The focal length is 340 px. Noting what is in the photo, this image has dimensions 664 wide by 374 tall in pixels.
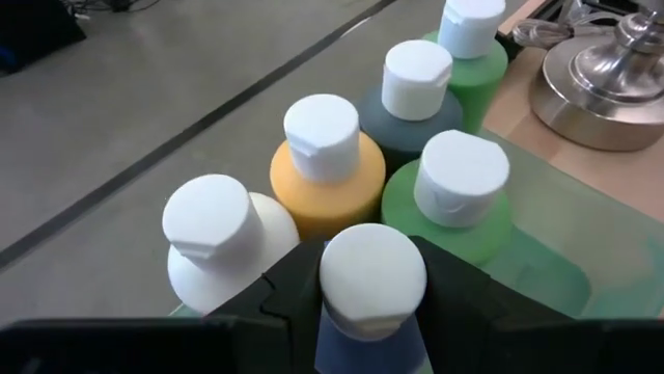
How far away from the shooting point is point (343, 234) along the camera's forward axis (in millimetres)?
91

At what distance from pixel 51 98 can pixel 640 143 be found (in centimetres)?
230.8

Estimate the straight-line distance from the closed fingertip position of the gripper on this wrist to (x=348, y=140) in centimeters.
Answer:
3.9

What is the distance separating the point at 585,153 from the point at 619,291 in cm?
13.2

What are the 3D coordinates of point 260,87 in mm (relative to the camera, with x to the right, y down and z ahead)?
(-373, -514, 1692)

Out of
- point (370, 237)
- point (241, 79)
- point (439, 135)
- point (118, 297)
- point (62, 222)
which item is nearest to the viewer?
point (370, 237)

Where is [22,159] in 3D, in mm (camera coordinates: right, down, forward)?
(-1425, -138, 1516)

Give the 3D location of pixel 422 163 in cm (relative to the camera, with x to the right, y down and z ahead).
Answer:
(2.9, -0.9, 11.1)

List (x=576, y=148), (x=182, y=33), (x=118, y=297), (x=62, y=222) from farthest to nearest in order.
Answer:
1. (x=182, y=33)
2. (x=62, y=222)
3. (x=118, y=297)
4. (x=576, y=148)

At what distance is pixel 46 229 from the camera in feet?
4.30

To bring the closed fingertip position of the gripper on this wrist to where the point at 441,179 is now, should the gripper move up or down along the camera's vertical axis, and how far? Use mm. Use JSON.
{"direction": "up", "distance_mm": 22}

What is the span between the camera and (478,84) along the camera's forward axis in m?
0.17

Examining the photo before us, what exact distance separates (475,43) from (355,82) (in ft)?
5.16

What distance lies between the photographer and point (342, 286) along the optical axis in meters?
0.08

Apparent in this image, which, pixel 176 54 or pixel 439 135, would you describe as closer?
pixel 439 135

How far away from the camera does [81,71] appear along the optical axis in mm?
1850

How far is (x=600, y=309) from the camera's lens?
0.24 m

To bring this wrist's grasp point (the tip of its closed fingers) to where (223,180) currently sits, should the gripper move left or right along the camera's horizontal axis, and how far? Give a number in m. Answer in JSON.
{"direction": "left", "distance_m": 0.047}

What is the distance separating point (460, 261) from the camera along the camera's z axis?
84 millimetres

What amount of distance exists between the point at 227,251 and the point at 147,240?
4.436ft

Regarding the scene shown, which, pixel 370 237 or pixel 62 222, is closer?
pixel 370 237

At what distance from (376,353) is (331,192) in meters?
0.06

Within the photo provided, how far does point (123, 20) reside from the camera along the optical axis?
2.13 m

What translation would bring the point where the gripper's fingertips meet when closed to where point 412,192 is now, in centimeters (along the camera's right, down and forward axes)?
(2.0, -1.8, 2.0)

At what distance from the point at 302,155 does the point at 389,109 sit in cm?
5.1

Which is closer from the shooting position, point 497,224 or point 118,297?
point 497,224

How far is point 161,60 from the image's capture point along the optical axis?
1868 millimetres
